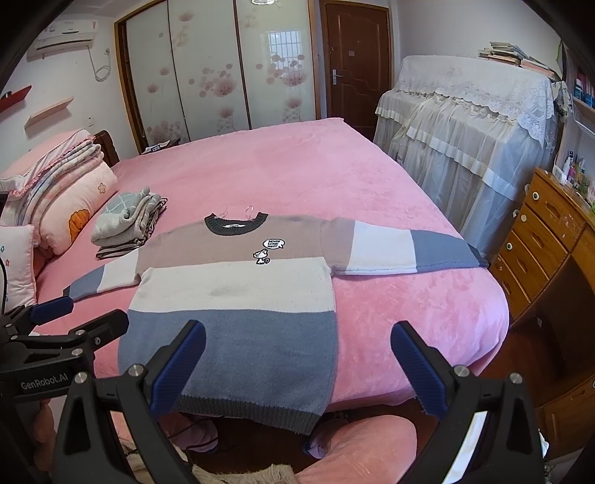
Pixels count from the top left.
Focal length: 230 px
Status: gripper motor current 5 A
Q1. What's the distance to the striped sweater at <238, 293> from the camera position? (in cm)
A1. 42.4 cm.

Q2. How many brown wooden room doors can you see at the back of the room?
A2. I can see one brown wooden room door.

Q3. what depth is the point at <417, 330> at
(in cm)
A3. 34.2 cm.

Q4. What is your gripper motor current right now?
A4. My gripper motor current is 5 A.

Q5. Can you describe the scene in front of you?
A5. I'm looking at a bedroom where a long-sleeved garment in colour-blocked bands is spread flat on a large pink bed. Folded textiles and pillows sit on the left, and a wooden desk with drawers is on the right. Behind the bed are a wardrobe with floral panels, a brown door and something draped in a lacy white cover.

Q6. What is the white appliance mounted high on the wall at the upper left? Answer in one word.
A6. Conditioner

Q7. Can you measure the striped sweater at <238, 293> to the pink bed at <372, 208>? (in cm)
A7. 41.7 cm.

